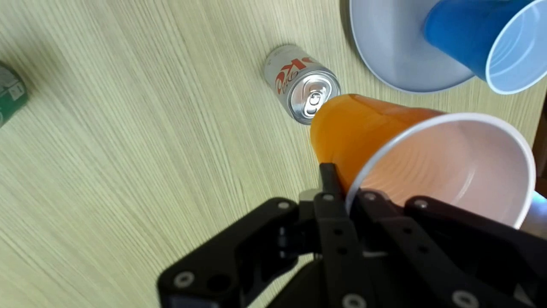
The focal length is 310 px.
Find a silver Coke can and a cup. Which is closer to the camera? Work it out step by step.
Silver Coke can: at (295, 81), depth ≈ 28.3 cm
Cup: at (358, 128), depth ≈ 15.6 cm
Depths: 15.6 < 28.3
Closer: cup
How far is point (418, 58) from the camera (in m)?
0.41
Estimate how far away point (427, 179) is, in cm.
20.0
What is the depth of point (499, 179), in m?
0.16
